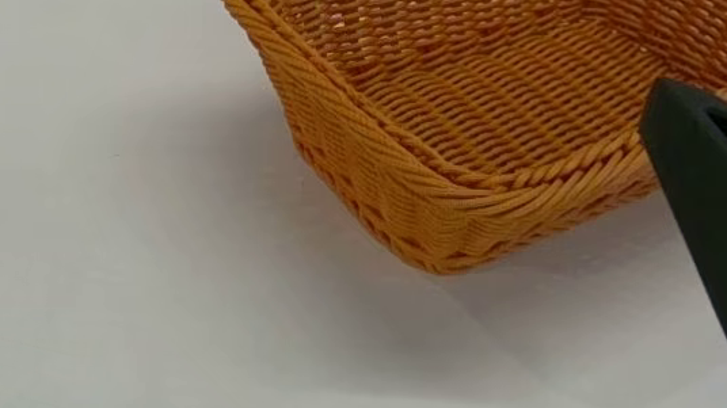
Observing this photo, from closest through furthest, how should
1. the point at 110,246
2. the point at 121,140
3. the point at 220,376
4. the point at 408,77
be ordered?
the point at 220,376
the point at 110,246
the point at 121,140
the point at 408,77

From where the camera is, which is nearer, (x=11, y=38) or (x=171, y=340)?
(x=171, y=340)

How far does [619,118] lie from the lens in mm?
492

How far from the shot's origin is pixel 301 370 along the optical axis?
344 mm

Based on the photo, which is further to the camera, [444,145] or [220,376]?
[444,145]

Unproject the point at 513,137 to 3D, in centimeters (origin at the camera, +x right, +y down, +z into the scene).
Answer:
(7.7, -3.5, 46.7)

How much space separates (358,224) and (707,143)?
0.300 meters

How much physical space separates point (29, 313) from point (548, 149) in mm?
269

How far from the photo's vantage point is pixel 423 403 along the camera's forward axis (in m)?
0.343

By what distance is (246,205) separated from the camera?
1.322 feet

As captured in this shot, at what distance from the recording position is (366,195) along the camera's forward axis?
0.377m

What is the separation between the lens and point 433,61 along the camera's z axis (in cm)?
50.5

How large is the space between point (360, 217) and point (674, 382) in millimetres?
144

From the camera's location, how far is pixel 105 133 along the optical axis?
42.4 centimetres

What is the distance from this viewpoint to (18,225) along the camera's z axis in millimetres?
373

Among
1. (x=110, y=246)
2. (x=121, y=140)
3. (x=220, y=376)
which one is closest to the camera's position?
(x=220, y=376)

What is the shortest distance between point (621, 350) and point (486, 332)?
5.6cm

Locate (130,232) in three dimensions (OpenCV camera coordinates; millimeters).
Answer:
(-104, 13, 381)

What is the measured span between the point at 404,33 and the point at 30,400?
0.281 metres

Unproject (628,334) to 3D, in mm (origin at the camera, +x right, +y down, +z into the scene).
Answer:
(109, 53, 384)

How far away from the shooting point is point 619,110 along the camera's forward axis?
0.496 m

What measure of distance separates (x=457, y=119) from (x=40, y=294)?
23.3cm
